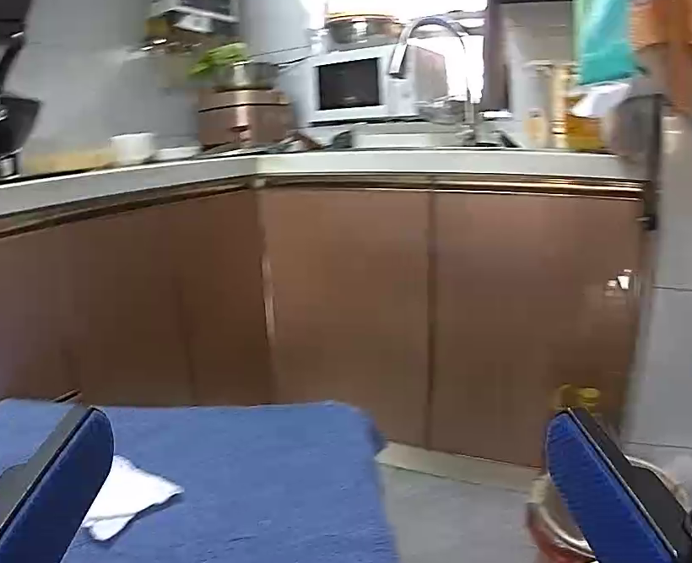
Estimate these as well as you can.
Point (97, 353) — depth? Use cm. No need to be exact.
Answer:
87
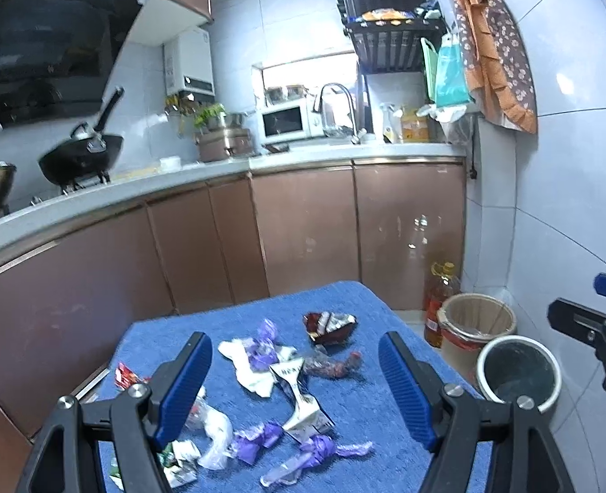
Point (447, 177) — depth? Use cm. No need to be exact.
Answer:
92
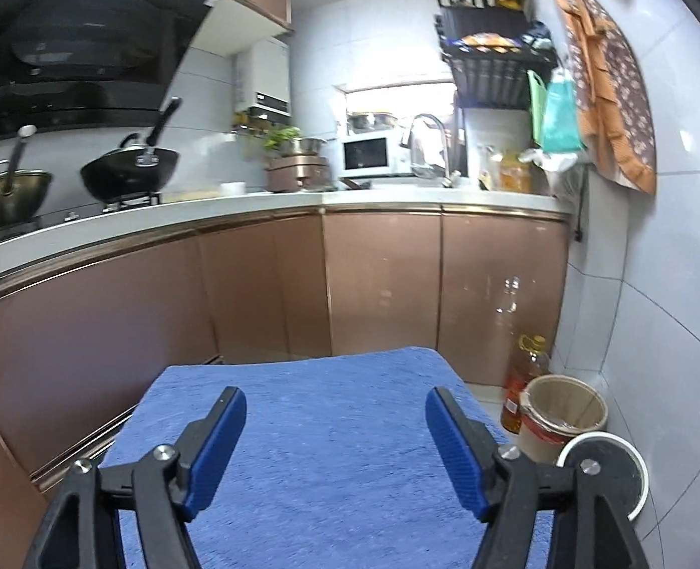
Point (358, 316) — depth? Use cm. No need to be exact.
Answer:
120
